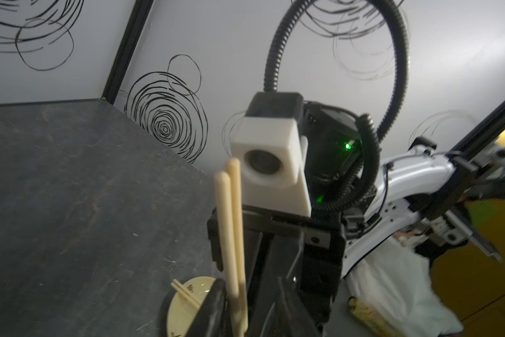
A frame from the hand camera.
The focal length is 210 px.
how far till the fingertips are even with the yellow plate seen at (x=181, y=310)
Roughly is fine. 15 cm
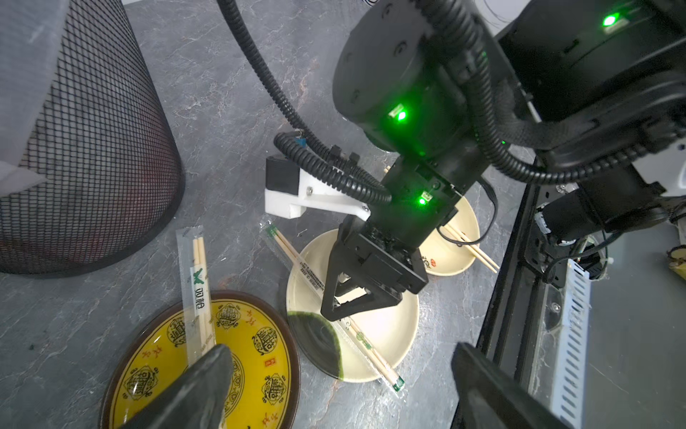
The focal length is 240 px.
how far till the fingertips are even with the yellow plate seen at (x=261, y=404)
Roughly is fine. 6 cm
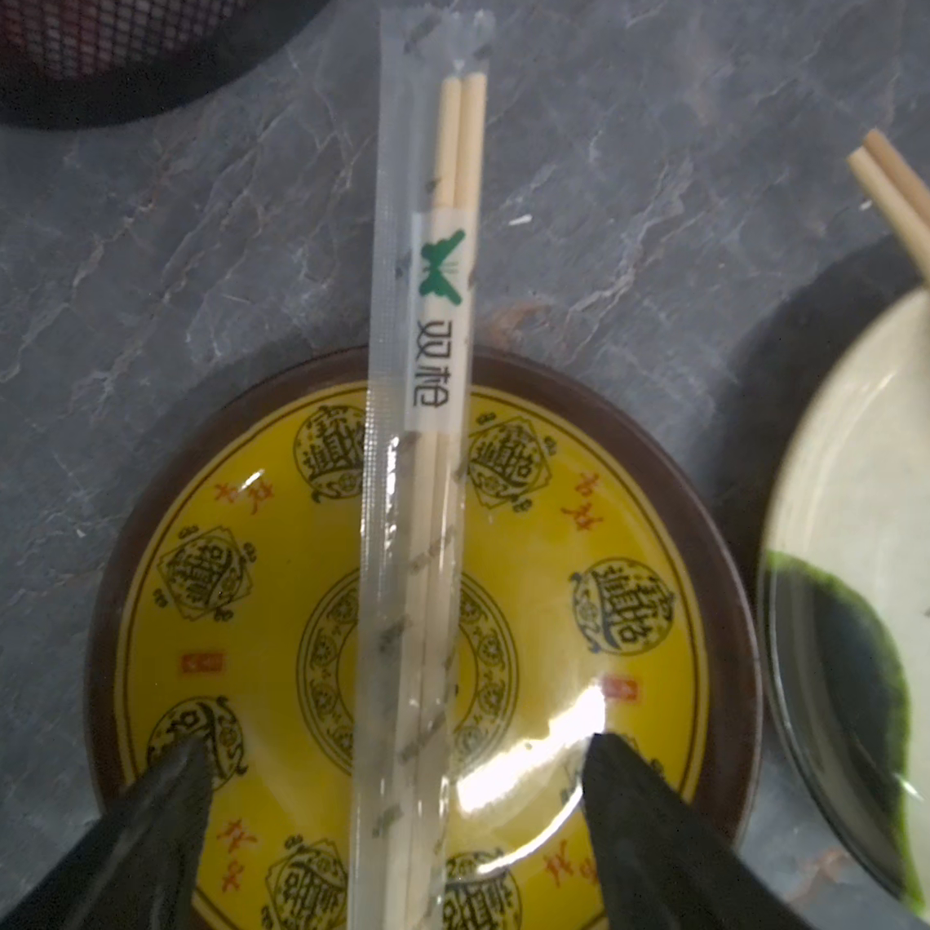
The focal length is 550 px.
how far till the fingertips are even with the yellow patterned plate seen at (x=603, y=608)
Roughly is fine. 4 cm
